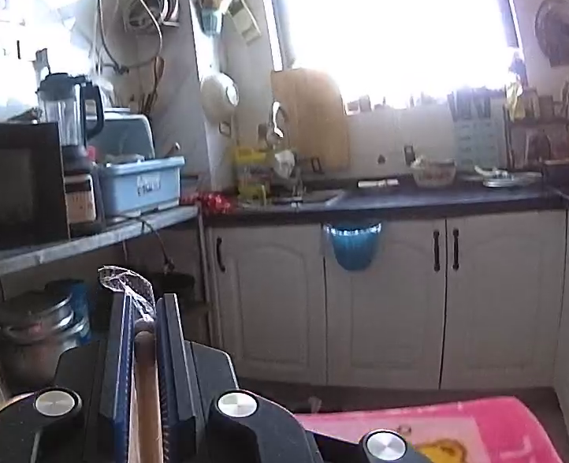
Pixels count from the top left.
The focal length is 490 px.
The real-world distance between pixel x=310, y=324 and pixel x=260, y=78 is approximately 1.12 metres.
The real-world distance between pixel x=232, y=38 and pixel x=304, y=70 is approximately 0.37 metres.
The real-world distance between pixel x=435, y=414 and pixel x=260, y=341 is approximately 1.14 metres.
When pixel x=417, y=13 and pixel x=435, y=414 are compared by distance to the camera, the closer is pixel x=435, y=414.
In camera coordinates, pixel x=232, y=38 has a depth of 2.10 metres.
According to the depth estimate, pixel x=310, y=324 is 1.65 metres from the camera.
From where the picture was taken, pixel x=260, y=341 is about 1.73 metres away.
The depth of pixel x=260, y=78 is 2.11 metres.
